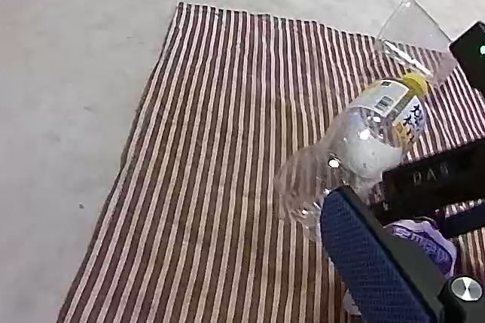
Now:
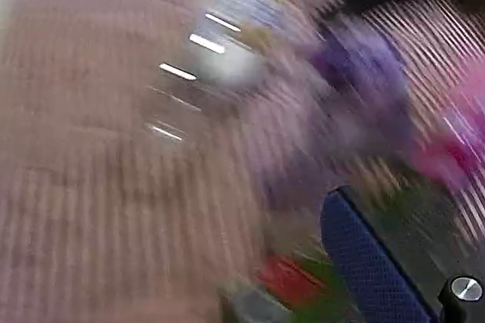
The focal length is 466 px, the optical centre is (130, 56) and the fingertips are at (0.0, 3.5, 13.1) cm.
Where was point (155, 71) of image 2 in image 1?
[298, 146]
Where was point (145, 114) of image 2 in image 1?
[284, 188]
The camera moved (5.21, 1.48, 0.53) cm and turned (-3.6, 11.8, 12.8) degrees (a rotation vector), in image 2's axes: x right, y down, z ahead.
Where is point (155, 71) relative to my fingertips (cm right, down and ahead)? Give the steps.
Same point in image 1: (298, 146)
Lens distortion: too large to triangulate
Depth by eye: about 37.9 cm
Right of the camera = (x - centre x) * depth / focal length = (155 - 130) * 37.9 / 466 = 2.0 cm
Down from the camera = (y - centre y) * depth / focal length = (71 - 56) * 37.9 / 466 = 1.2 cm
From the fingertips = (right, down, depth) - fingertips = (2.0, 1.2, 37.9) - (0.0, 3.5, 13.1) = (2.0, -2.3, 24.8) cm
Between the fingers? no
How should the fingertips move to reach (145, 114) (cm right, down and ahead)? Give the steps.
Same point in image 1: (284, 188)
Lens distortion: too large to triangulate
Depth by eye: about 34.3 cm
Right of the camera = (x - centre x) * depth / focal length = (145 - 130) * 34.3 / 466 = 1.1 cm
Down from the camera = (y - centre y) * depth / focal length = (114 - 56) * 34.3 / 466 = 4.3 cm
From the fingertips = (right, down, depth) - fingertips = (1.1, 4.3, 34.3) - (0.0, 3.5, 13.1) = (1.1, 0.8, 21.2) cm
Between the fingers? no
